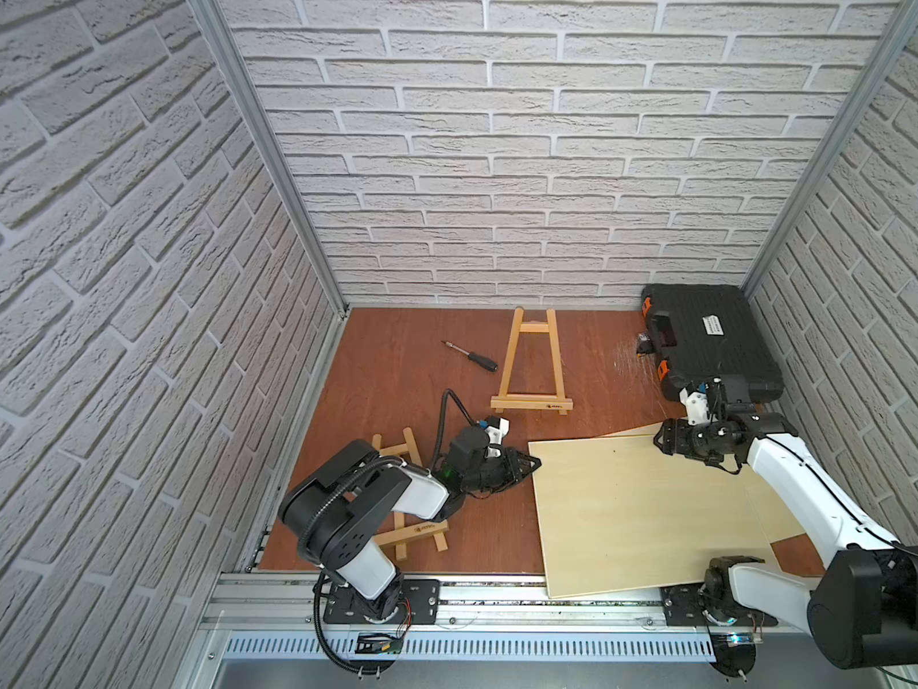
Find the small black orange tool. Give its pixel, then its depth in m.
(645, 346), 1.131 m
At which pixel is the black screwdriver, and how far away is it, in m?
(486, 363), 1.090 m
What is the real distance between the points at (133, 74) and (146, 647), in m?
0.833
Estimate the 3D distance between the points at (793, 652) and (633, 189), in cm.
96.4
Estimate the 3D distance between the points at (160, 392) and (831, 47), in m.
1.287
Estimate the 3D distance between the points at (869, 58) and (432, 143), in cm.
85.5
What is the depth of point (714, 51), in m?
0.765
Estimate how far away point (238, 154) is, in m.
0.813
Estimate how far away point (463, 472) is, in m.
0.721
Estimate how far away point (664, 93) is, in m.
0.821
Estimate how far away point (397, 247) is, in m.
1.122
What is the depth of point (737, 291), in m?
1.189
